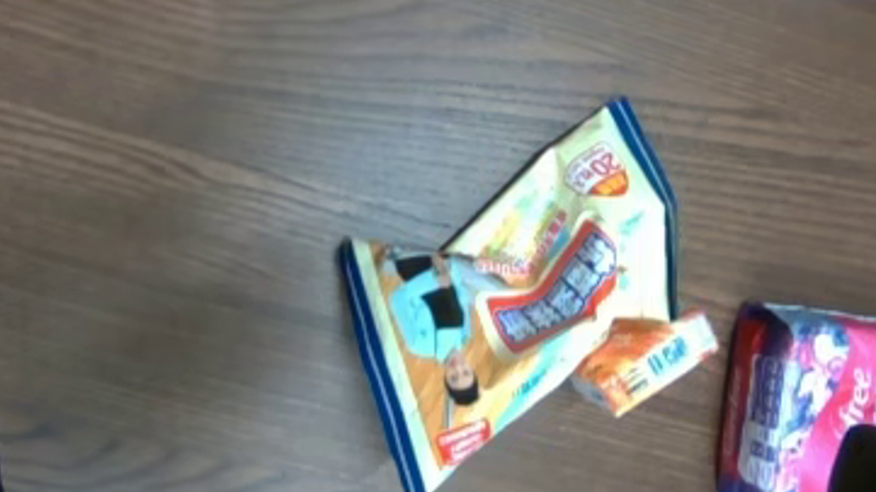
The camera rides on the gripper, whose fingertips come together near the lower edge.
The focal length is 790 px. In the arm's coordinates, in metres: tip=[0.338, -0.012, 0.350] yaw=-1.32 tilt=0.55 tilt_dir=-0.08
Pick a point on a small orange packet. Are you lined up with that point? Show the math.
Small orange packet: pixel (641, 357)
Going straight down, the gripper lands at: (275, 284)
Offset right in the picture: about 0.195 m
Offset up in the picture: about -0.037 m
Picture right, in the arm's axes = (cos(yaw), sin(yaw)) = (cos(-1.32), sin(-1.32)) = (0.248, -0.969)
Picture up, in the arm's axes = (-sin(yaw), cos(yaw)) = (0.969, 0.248)
Move = offset right * picture right + offset up * picture up = 0.195 * (0.248, -0.969) + (-0.037) * (0.969, 0.248) = (0.013, -0.198) m
New position = tip + move = (0.338, -0.012) + (0.013, -0.198) = (0.351, -0.210) m
Distance to move = sqrt(0.013^2 + (-0.198)^2) = 0.198 m
Lined up (within 0.02 m)? 0.198 >= 0.02, so no
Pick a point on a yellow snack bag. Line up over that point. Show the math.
Yellow snack bag: pixel (520, 287)
Going straight down, the gripper lands at: (275, 284)
Offset right in the picture: about 0.132 m
Offset up in the picture: about 0.000 m
Picture right, in the arm's axes = (cos(yaw), sin(yaw)) = (cos(-1.32), sin(-1.32)) = (0.248, -0.969)
Picture up, in the arm's axes = (-sin(yaw), cos(yaw)) = (0.969, 0.248)
Move = offset right * picture right + offset up * picture up = 0.132 * (0.248, -0.969) + 0.000 * (0.969, 0.248) = (0.033, -0.128) m
New position = tip + move = (0.338, -0.012) + (0.033, -0.128) = (0.371, -0.140) m
Distance to move = sqrt(0.033^2 + (-0.128)^2) = 0.132 m
Lined up to begin with (within 0.02 m)? 0.132 >= 0.02, so no
